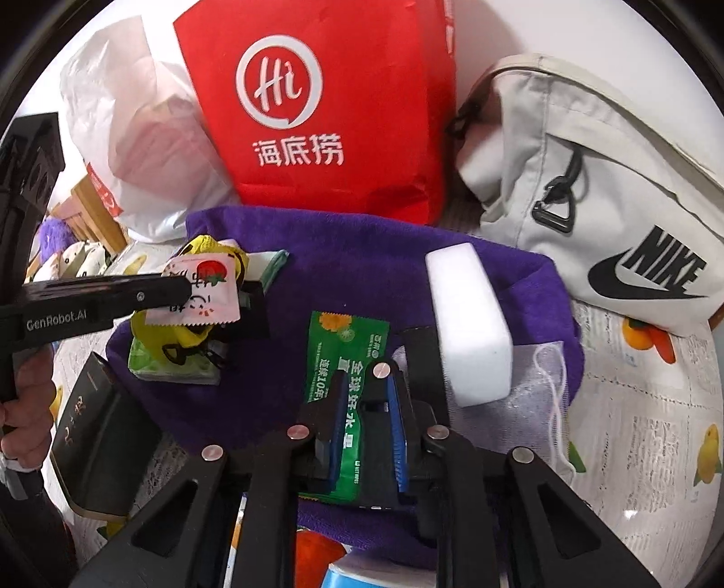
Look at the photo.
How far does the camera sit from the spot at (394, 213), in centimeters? Approximately 22.3 cm.
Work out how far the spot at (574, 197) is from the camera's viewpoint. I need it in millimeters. About 141 mm from the camera.
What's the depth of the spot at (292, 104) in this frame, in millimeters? It's about 167 mm away.
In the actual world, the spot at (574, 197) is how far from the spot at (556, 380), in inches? It's about 4.9 in.
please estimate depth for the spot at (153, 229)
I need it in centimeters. 27.0 cm from the camera.
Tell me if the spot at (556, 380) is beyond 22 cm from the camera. No
